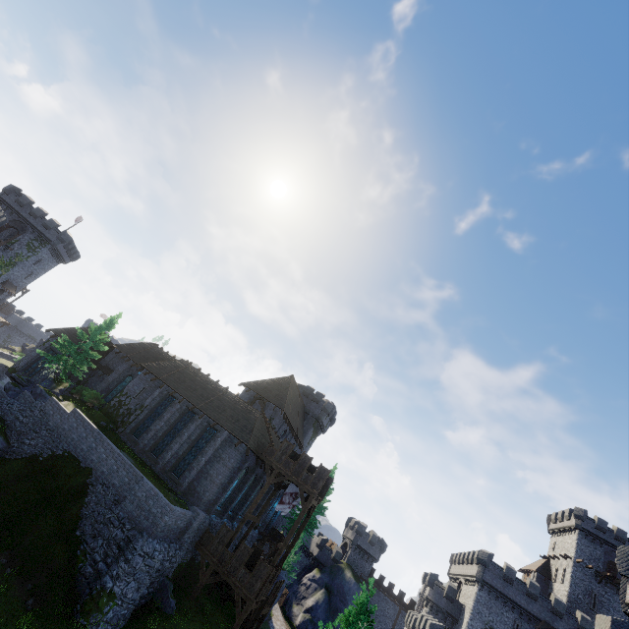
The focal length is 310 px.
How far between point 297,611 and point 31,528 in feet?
155

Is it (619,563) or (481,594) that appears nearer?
(619,563)

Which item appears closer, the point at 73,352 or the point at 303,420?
the point at 73,352

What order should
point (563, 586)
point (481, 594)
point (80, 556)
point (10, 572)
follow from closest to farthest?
point (10, 572), point (80, 556), point (481, 594), point (563, 586)

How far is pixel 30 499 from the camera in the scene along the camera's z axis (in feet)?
68.8

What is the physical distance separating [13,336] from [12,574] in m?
85.8

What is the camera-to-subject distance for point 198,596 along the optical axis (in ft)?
79.3

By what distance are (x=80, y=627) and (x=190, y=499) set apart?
369 inches

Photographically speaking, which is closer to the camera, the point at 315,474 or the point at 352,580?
the point at 315,474

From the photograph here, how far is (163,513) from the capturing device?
20.9 metres

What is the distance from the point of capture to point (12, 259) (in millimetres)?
51031

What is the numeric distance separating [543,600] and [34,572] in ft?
191

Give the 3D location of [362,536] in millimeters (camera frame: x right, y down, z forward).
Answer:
(8890, 41334, 58656)

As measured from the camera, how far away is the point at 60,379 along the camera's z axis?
3222 centimetres

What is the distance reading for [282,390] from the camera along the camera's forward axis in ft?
136

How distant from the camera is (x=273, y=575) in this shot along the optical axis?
25641 mm

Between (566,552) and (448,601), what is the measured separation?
22116 mm

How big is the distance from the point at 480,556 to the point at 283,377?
39447 millimetres

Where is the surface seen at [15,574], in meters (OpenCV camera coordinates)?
(-16.25, 14.12, 17.08)

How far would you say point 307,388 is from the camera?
2172 inches

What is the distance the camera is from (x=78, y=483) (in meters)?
22.6

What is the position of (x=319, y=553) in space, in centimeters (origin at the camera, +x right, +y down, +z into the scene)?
(99, 4383, 5759)

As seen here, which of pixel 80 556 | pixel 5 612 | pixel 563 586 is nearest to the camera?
pixel 5 612
